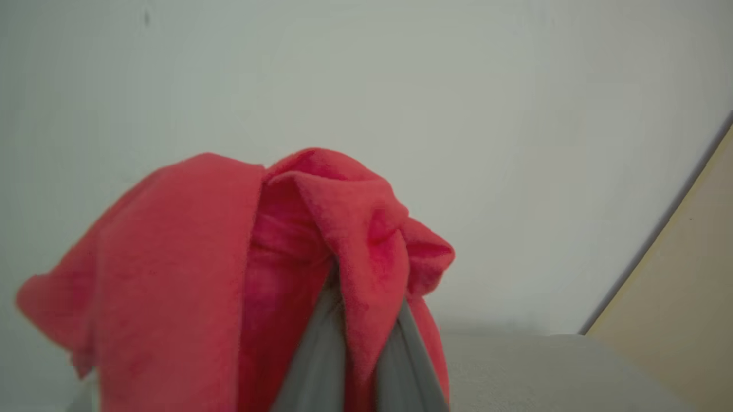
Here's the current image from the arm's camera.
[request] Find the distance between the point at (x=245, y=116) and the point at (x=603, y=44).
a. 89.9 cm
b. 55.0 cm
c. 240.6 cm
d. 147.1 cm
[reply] b
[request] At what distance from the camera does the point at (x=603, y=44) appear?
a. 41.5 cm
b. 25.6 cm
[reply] a
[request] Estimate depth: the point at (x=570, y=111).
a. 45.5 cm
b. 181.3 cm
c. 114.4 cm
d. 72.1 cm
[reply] a
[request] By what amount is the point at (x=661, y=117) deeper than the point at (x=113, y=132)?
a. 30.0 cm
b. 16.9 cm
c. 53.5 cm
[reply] a
